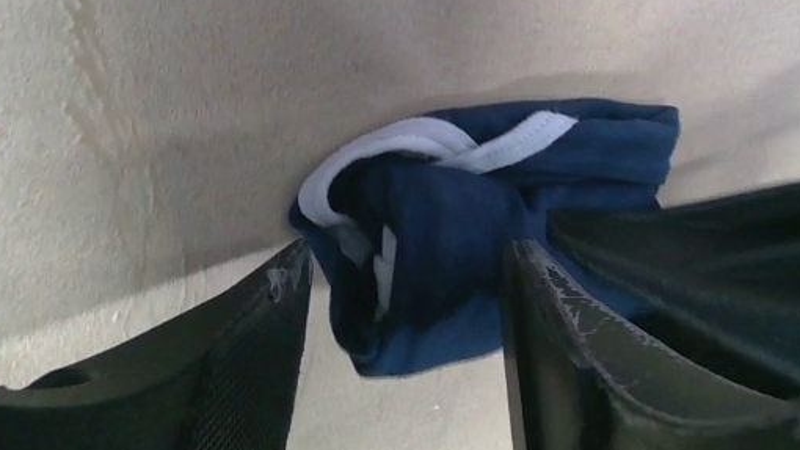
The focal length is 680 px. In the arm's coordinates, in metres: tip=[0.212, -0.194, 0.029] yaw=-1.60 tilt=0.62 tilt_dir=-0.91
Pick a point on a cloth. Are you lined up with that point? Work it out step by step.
Cloth: at (443, 188)
Spot straight below the gripper: (420, 255)
Error right in the picture ≈ 0.010 m
Error up in the picture ≈ 0.010 m
Picture right, in the arm's axes = (cos(yaw), sin(yaw)) = (cos(-1.60), sin(-1.60)) = (-0.029, -1.000)
Picture up, in the arm's axes = (-sin(yaw), cos(yaw)) = (1.000, -0.029)
Move = error right · picture right + error up · picture up = 0.010 · (-0.029, -1.000) + 0.010 · (1.000, -0.029) = (0.010, -0.010) m
Target = tip + move = (0.212, -0.194) + (0.010, -0.010) = (0.222, -0.204) m
Length of the move = √(0.010² + (-0.010)²) = 0.014 m
Lined up (within 0.02 m)? 0.014 < 0.02, so yes
